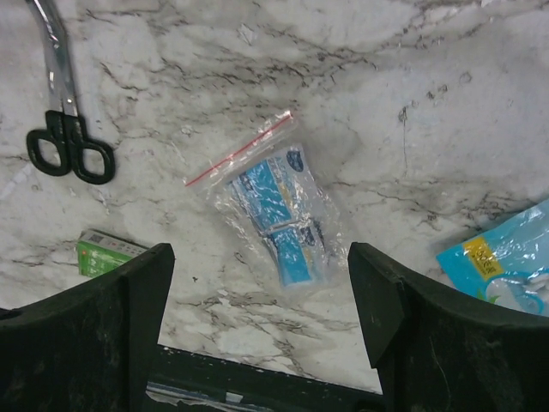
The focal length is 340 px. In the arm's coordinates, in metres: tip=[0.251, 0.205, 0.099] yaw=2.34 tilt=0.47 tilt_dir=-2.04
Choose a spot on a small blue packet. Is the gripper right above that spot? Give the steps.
Small blue packet: pixel (500, 266)
Going straight down, the gripper lands at: (282, 187)
Offset right in the image ≈ 0.144 m
Offset up in the image ≈ -0.047 m
Image right, in the arm's axes = (cos(yaw), sin(yaw)) = (cos(2.34), sin(2.34)) = (-0.696, 0.718)
Image up, in the arm's axes = (-sin(yaw), cos(yaw)) = (-0.718, -0.696)
Move = offset right × image right + offset up × image up = 0.144 × (-0.696, 0.718) + (-0.047) × (-0.718, -0.696) = (-0.066, 0.136) m
New position = tip + move = (0.251, 0.205) + (-0.066, 0.136) = (0.185, 0.341) m
Distance to move = √((-0.066)² + 0.136²) = 0.151 m
Lined up (within 0.02 m)? 0.151 ≥ 0.02, so no
